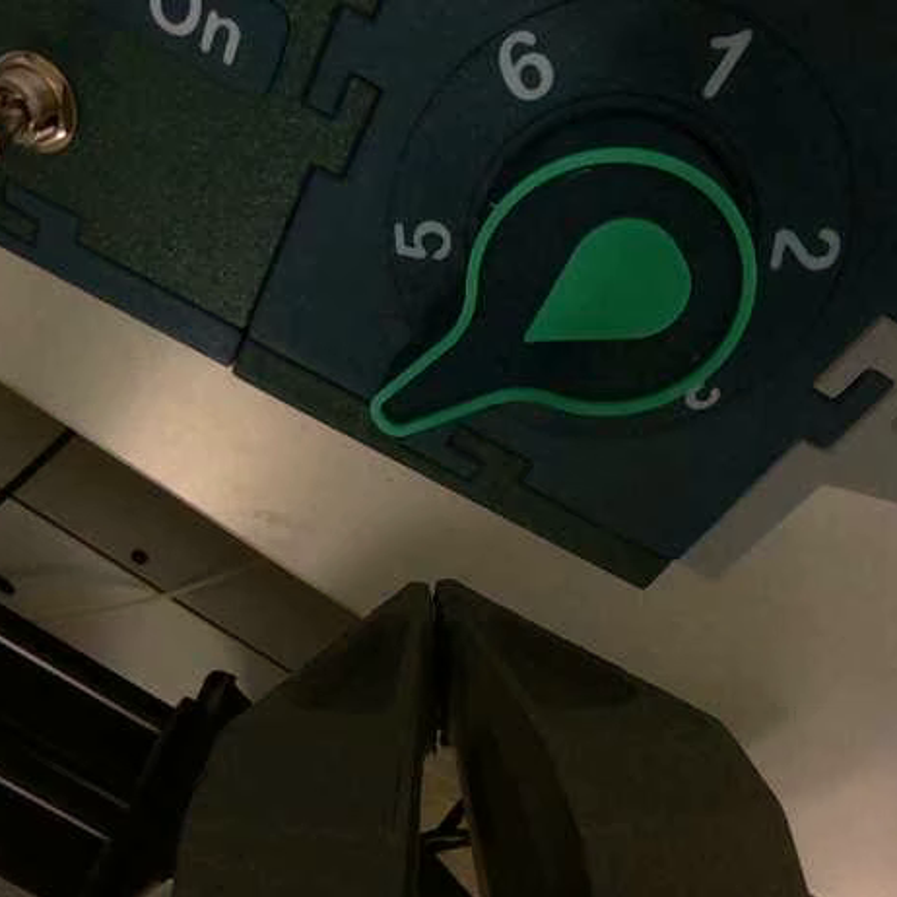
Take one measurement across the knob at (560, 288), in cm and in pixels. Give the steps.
Real size ≈ 4.3 cm
Opposite edges: (547, 134), (572, 414)
Size in pixels = √((572 - 547)² + (414 - 134)²) = 281 px
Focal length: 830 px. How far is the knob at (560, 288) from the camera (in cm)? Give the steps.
Depth = focal length × real size / size in pixels = 830 × 4.3 / 281 = 12.7 cm
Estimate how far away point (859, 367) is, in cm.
13.9
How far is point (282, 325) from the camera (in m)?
0.160
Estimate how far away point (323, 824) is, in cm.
7.0
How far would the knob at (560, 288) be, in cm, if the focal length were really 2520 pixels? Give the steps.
Depth = focal length × real size / size in pixels = 2520 × 4.3 / 281 = 38.6 cm
